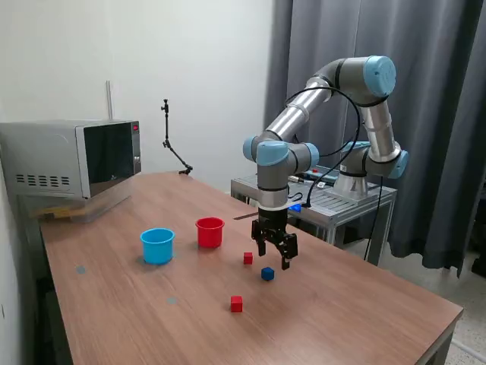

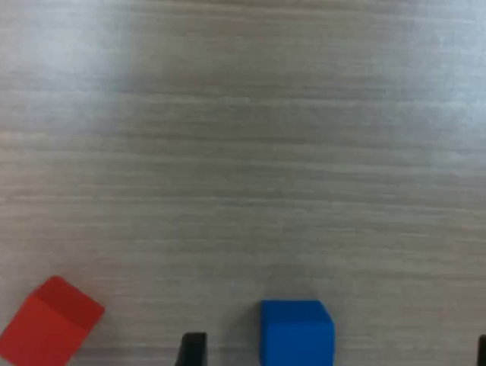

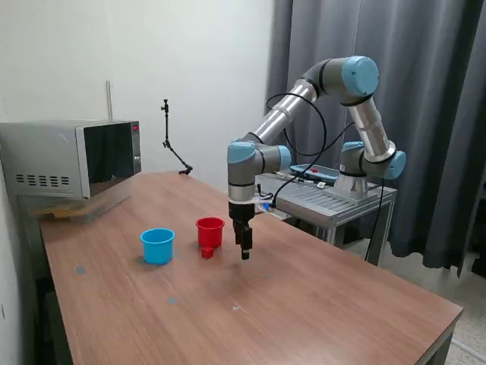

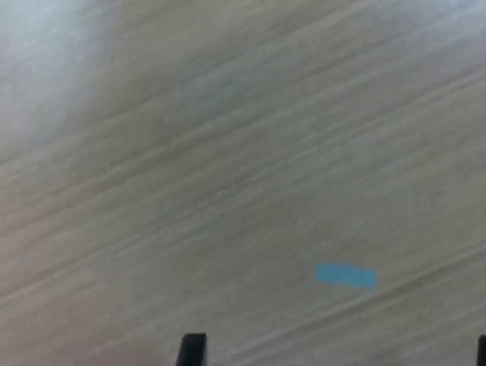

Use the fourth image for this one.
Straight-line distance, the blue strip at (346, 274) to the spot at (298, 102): 0.068 metres.
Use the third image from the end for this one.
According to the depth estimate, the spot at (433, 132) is 0.197 metres from the camera.
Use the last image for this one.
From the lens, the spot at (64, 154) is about 0.175 metres away.
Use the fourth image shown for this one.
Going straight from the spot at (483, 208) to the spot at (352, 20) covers 0.086 metres.
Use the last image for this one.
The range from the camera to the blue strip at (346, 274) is 0.180 metres.
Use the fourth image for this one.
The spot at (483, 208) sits 0.178 metres from the camera.
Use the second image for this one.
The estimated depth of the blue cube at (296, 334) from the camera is 0.173 metres.
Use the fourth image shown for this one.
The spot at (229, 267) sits 0.179 metres from the camera.
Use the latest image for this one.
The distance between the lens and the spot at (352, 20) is 0.171 metres.
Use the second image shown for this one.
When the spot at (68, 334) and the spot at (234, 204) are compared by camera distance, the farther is the spot at (234, 204).
